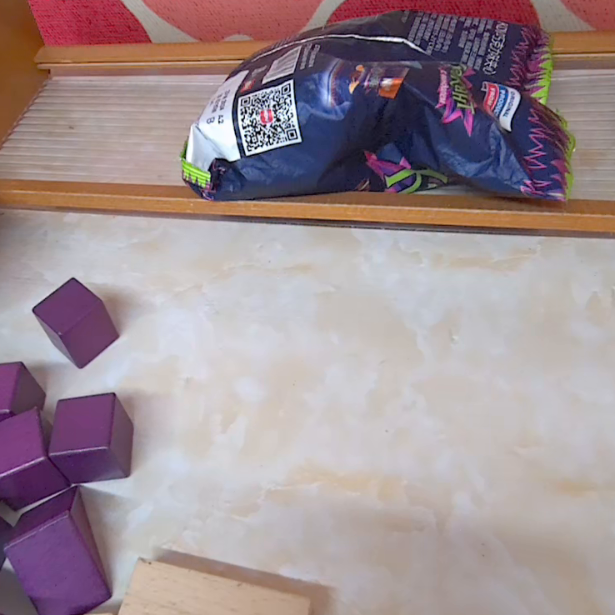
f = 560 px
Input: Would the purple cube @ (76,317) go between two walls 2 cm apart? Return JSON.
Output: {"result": false}
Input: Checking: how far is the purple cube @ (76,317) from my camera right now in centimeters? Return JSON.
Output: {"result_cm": 30.0}
